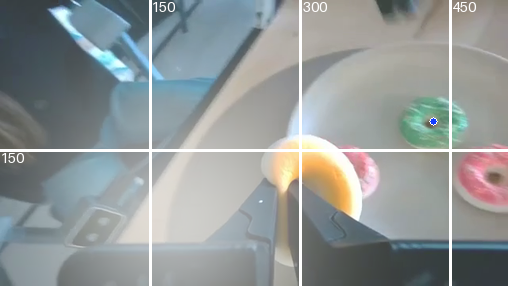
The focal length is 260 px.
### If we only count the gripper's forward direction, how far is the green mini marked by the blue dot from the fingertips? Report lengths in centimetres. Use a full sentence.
In the pointing direction, the distance still to close between the jaws and the green mini marked by the blue dot is 11.5 centimetres.

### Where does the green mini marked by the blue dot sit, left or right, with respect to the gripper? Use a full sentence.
Compared with the jaws, the green mini marked by the blue dot is off to the right.

